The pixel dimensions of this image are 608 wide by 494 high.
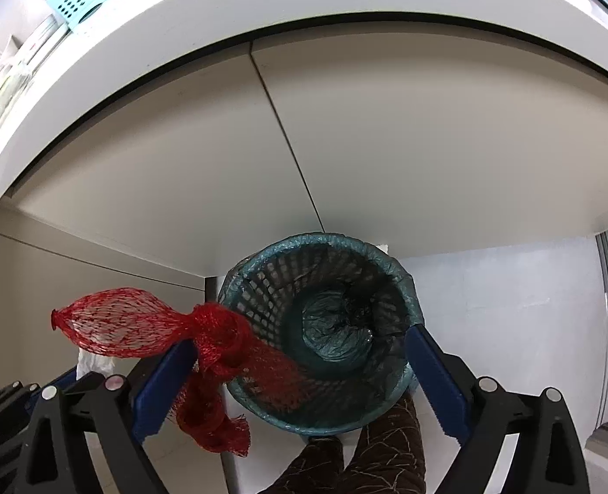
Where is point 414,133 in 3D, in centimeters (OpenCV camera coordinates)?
(9.6, -10.0, 20.7)

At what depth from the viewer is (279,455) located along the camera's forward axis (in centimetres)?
73.6

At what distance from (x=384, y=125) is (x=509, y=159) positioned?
168mm

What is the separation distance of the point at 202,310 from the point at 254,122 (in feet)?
0.521

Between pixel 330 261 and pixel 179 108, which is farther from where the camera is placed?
pixel 330 261

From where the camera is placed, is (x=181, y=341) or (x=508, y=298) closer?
(x=181, y=341)

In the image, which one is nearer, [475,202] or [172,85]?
[172,85]

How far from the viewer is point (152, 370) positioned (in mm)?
67

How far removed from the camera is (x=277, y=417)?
0.313m

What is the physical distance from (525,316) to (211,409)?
1023mm

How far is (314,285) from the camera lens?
53.3cm

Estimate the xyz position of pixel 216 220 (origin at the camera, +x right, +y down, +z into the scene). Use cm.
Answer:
(-12.8, -3.9, 37.9)

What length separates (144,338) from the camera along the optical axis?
0.231ft

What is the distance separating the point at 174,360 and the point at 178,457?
0.761m

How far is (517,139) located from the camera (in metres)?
0.189

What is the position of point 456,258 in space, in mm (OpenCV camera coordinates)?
(500, 34, 778)

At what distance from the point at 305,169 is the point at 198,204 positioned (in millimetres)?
150

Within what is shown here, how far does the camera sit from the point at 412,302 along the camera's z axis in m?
0.315

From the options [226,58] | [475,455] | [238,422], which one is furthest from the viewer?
[226,58]

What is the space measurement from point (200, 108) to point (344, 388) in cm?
44.6

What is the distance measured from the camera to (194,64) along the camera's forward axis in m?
0.134

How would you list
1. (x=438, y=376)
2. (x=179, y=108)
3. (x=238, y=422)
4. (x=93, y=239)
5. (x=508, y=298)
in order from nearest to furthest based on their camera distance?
(x=438, y=376)
(x=238, y=422)
(x=179, y=108)
(x=93, y=239)
(x=508, y=298)

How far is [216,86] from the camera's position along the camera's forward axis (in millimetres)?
151
